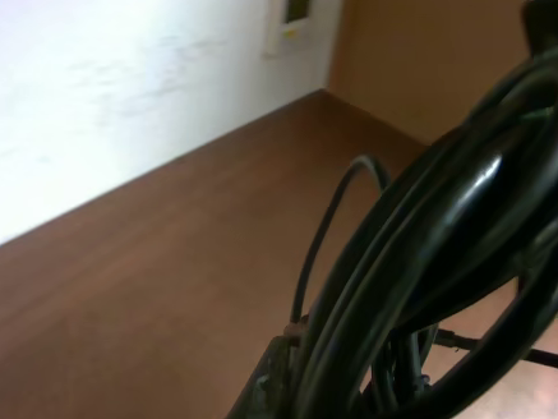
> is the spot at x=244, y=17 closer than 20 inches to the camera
No.
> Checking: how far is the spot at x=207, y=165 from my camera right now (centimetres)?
75.0 centimetres.
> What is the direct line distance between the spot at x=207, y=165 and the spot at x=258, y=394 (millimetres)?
702 millimetres.
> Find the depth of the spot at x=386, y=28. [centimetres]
84.7 centimetres.
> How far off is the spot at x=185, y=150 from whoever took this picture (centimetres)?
75.8 centimetres.
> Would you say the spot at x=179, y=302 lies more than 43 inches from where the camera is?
No.
